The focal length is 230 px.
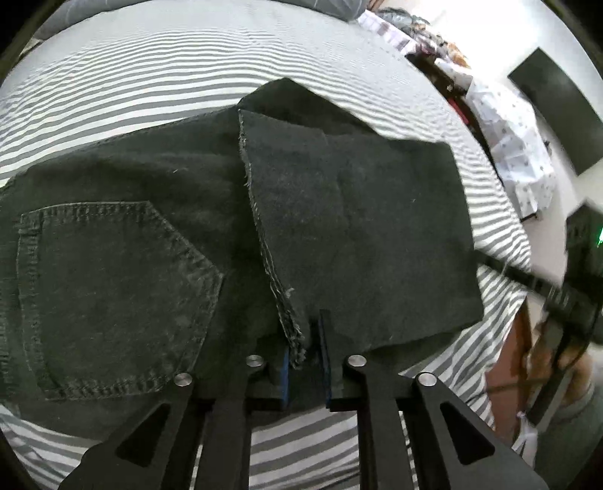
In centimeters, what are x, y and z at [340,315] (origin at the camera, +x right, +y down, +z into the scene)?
(2.2, 3.4, 12.8)

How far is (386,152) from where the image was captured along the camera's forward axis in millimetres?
182

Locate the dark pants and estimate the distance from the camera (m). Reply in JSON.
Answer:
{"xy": [188, 234], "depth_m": 0.116}

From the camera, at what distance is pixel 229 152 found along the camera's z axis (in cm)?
13.4

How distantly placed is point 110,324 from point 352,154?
0.669 feet

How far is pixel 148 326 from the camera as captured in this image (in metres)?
0.097

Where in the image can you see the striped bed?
[158,75]

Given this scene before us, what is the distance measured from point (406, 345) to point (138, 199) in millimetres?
196

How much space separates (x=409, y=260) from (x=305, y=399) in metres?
0.119

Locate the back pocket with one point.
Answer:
(112,301)

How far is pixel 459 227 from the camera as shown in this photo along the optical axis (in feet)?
0.632

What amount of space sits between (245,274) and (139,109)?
17.2cm

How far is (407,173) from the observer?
18.0cm

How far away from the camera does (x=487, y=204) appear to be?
32.1 centimetres

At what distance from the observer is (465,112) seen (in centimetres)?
103.5

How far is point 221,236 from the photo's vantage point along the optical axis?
0.402 ft

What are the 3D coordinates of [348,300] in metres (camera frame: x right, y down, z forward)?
(0.027, 0.027, 0.133)

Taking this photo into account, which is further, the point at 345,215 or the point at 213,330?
the point at 345,215

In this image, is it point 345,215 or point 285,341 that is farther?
point 345,215

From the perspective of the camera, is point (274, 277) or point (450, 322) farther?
point (450, 322)
